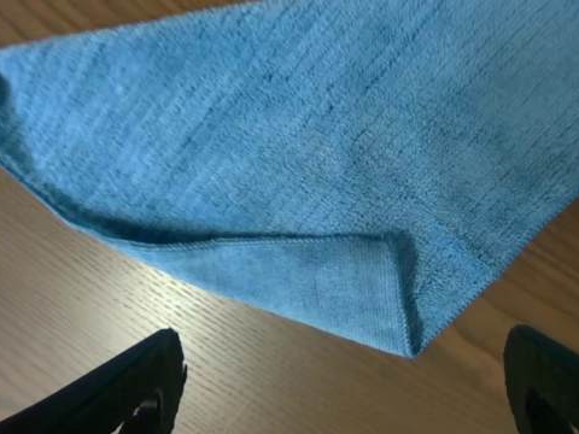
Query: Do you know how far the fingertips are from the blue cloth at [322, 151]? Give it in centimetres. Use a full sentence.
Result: The blue cloth lies roughly 14.8 cm from the fingertips.
